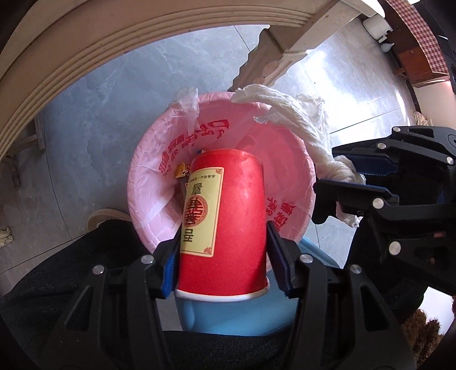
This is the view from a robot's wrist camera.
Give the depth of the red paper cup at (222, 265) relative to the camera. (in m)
The depth is 0.08 meters.

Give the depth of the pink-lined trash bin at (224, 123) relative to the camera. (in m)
The depth is 0.28 meters.

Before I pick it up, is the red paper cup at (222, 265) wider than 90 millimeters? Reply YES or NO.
NO

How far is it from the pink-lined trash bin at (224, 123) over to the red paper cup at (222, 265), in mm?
They're about 245 millimeters apart.

